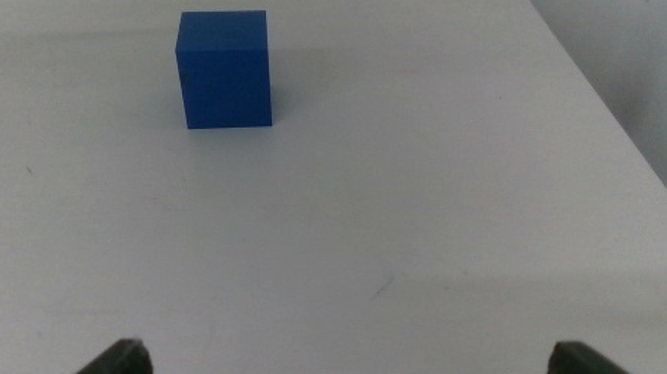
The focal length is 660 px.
<question>In the real world, how long is the blue cube, in m? Number only.</question>
<answer>0.070</answer>
